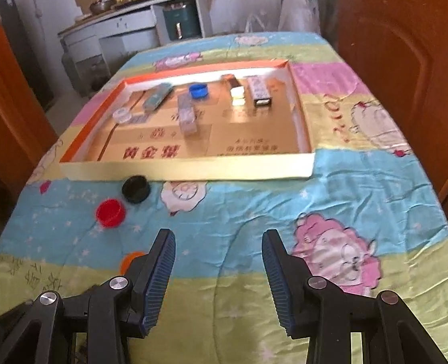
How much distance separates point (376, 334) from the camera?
0.056m

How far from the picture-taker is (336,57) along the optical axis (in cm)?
43.3

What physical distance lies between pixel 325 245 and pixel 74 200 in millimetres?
275

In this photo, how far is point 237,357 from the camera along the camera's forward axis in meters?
0.138

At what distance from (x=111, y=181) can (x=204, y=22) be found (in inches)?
66.36

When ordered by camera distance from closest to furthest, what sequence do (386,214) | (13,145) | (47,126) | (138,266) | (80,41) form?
1. (138,266)
2. (386,214)
3. (13,145)
4. (47,126)
5. (80,41)

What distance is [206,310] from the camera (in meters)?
0.166

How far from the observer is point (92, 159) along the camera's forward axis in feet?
0.992

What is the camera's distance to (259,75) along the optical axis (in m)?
0.376

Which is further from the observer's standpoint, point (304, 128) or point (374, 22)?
point (374, 22)

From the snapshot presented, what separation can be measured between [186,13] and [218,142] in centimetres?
166.4

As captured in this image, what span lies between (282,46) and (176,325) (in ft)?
1.851

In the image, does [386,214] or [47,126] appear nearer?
[386,214]

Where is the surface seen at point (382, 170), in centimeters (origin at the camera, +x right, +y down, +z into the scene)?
(16.9, -1.1, 22.6)

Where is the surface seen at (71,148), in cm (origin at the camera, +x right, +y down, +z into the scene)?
(-20.6, -4.4, 28.6)

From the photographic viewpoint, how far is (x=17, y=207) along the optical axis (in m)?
0.264

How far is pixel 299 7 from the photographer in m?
1.109
